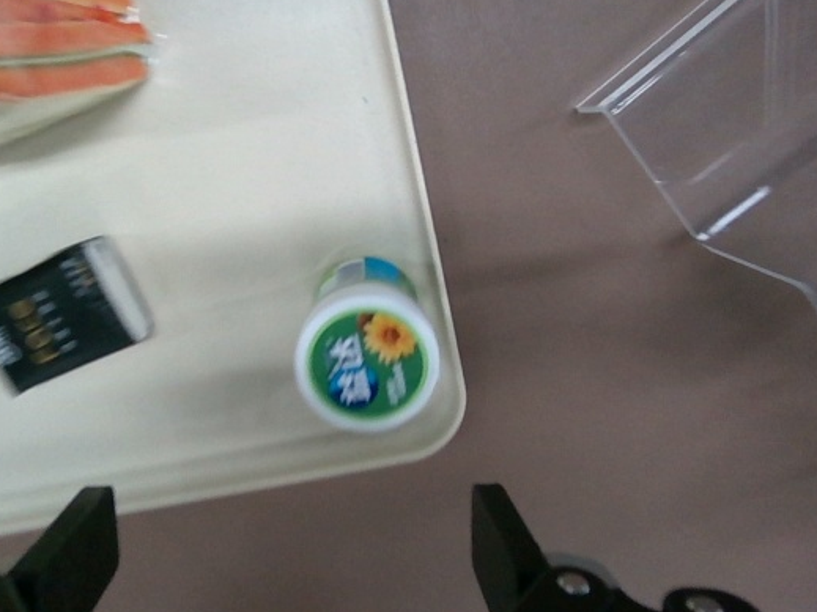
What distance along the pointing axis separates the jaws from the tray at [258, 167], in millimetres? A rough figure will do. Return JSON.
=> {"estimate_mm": 151}
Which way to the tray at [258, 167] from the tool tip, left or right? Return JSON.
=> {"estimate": "left"}
